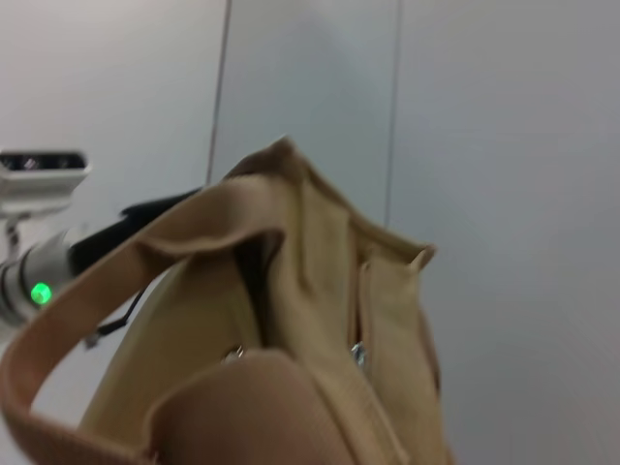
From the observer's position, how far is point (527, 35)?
2.239 feet

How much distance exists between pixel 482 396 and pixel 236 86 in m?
0.647

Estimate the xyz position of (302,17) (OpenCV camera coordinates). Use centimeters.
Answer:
(-2.1, -34.3, 93.9)

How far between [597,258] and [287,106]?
1.678 feet

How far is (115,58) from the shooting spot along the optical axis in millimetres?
929

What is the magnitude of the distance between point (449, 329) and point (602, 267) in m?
0.176

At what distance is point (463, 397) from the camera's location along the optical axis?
26.00 inches

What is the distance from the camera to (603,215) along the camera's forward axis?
607 millimetres

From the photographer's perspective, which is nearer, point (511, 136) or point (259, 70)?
point (511, 136)

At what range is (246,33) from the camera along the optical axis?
3.348ft

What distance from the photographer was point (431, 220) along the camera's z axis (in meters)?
0.717

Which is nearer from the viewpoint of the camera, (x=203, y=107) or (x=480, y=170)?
(x=480, y=170)

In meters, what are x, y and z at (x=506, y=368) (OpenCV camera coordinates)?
(0.205, 0.146, 0.637)

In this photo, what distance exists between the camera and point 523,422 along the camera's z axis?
2.022 ft

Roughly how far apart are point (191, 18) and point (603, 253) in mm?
763

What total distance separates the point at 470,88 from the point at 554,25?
111 mm

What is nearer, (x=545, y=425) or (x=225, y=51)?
(x=545, y=425)

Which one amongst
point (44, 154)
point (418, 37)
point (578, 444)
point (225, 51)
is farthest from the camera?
point (225, 51)

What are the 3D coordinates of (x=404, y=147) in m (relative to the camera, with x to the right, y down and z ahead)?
(0.115, -0.112, 0.765)

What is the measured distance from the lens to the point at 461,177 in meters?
0.703

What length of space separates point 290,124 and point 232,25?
0.266 meters

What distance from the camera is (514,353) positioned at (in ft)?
2.080

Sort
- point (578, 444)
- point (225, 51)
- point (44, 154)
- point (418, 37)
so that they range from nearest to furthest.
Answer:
point (44, 154) → point (578, 444) → point (418, 37) → point (225, 51)
